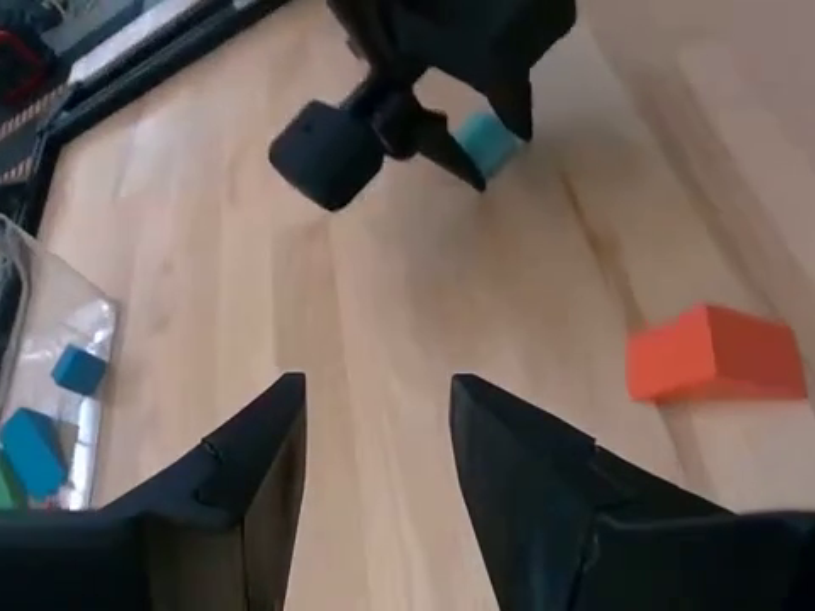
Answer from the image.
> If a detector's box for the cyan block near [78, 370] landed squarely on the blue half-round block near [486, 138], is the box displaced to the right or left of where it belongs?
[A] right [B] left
[A]
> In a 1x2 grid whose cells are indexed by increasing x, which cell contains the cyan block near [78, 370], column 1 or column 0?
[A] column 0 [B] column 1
[A]
